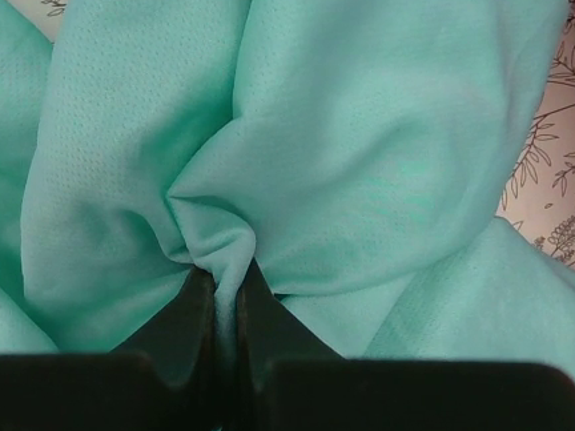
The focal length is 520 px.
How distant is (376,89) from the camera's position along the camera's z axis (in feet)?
0.44

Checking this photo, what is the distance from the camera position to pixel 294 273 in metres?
0.15

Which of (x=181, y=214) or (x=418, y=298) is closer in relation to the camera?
(x=181, y=214)

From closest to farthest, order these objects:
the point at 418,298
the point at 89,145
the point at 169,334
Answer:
the point at 169,334 < the point at 89,145 < the point at 418,298

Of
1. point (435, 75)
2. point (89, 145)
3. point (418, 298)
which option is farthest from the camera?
point (418, 298)

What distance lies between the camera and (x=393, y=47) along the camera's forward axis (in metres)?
0.13

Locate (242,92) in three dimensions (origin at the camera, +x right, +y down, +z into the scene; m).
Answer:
(-0.010, -0.029, 0.120)

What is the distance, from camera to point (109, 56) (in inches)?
4.55

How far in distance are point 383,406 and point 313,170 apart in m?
0.10

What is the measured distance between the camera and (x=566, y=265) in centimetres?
21.0

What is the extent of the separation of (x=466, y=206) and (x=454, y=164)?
0.01 m

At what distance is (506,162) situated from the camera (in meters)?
0.15

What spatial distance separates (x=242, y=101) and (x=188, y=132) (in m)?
0.02

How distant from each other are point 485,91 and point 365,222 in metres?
0.05

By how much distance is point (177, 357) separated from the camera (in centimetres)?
7.6

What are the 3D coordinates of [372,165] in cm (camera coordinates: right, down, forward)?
(2.2, -1.3, 14.0)

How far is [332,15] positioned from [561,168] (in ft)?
0.42

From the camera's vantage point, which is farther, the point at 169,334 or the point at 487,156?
the point at 487,156

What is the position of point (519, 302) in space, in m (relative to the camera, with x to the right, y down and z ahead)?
(0.073, 0.027, 0.174)

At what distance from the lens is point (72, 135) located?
11.4 cm

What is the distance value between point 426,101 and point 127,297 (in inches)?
3.77

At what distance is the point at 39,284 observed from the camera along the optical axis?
0.435ft
